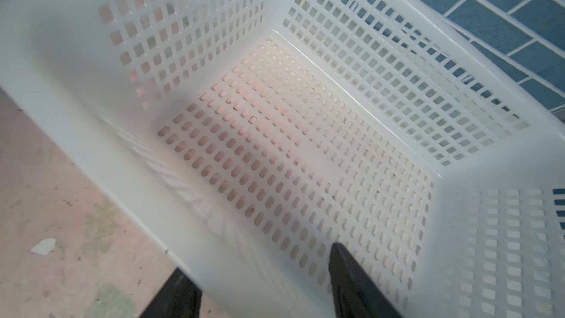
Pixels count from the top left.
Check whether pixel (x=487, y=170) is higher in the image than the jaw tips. yes
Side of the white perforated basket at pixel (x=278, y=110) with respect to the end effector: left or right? right
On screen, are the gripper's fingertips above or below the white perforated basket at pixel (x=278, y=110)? below
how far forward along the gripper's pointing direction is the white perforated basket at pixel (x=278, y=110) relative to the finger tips approx. 15.9 centimeters
